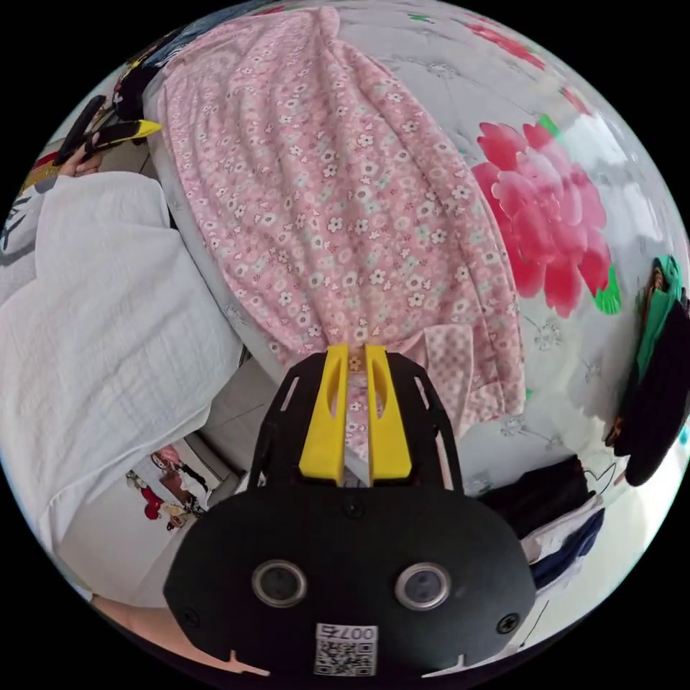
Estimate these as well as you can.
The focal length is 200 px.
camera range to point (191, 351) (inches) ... 7
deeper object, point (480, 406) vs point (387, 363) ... point (480, 406)
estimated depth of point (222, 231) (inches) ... 6
